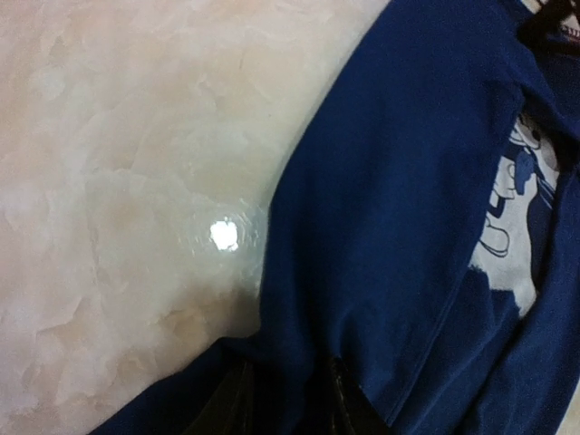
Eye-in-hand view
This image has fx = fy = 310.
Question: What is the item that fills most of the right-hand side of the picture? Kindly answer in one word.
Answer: Fabric

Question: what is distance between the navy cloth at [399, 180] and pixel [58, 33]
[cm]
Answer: 18.1

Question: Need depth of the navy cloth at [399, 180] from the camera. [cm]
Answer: 11.9

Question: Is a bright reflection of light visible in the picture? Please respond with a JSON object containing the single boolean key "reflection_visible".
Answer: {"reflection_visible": true}

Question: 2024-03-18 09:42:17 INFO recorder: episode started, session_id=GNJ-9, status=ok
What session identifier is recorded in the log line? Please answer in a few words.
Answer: Session identifier GNJ-9

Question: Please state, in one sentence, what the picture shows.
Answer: The picture shows a draped navy blue fabric item with a partly visible white printed area, lying on a glossy, pale, marble-patterned surface.

